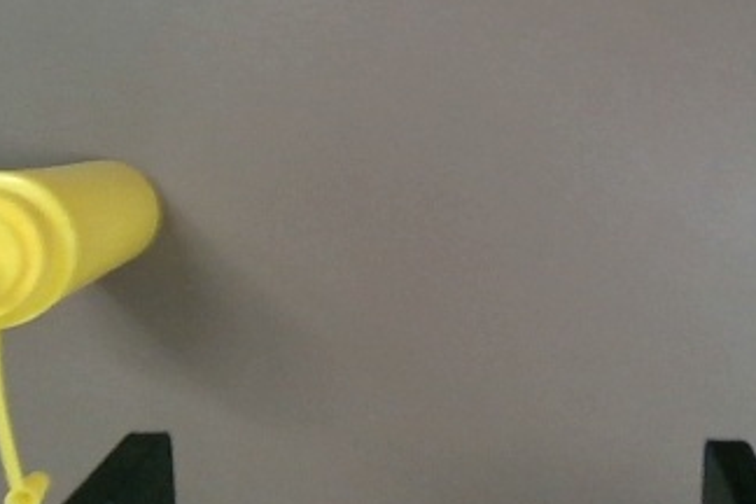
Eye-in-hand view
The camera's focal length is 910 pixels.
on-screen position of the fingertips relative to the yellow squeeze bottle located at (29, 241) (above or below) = below
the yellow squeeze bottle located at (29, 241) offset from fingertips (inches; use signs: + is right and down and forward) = (-5.0, -0.6, 4.1)
